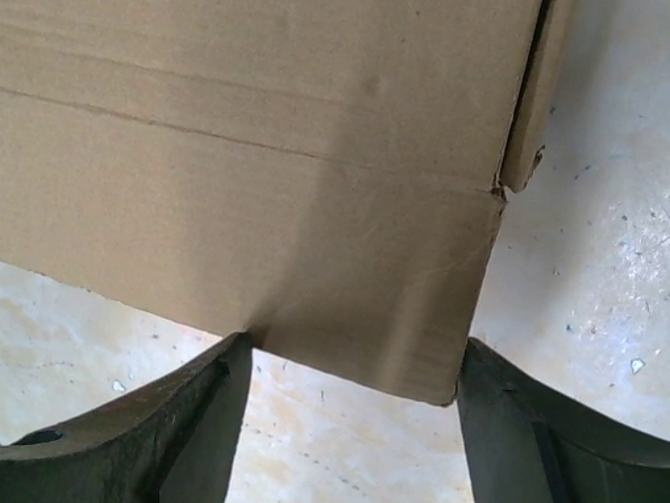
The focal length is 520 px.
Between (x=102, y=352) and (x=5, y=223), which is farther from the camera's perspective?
(x=102, y=352)

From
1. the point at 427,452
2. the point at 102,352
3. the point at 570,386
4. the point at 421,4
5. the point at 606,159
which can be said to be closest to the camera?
the point at 421,4

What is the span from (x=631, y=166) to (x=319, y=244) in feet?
0.34

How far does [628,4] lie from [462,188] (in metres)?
0.09

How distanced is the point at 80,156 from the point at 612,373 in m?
0.19

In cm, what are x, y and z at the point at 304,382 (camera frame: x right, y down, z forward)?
(-1.4, 6.0, 23.4)

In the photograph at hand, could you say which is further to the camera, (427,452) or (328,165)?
(427,452)

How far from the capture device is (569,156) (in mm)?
163

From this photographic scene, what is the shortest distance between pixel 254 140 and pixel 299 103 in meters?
0.01

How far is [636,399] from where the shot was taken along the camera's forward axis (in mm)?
178

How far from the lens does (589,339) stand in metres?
0.18

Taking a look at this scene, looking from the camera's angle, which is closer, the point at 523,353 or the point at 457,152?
the point at 457,152

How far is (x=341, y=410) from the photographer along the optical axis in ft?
0.76

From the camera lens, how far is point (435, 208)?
116 mm

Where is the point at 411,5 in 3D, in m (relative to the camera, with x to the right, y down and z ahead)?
(0.016, -0.050, 0.107)

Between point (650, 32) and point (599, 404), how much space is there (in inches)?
4.95

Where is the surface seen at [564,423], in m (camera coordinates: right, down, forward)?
(0.037, 0.028, 0.081)

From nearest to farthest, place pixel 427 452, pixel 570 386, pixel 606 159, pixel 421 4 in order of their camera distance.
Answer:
1. pixel 421 4
2. pixel 606 159
3. pixel 570 386
4. pixel 427 452

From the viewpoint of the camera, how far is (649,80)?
0.486 ft

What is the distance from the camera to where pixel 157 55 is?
0.13m

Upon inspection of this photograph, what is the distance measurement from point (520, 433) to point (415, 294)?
0.145 ft

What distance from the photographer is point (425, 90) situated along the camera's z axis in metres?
0.11

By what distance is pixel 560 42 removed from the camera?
0.10m
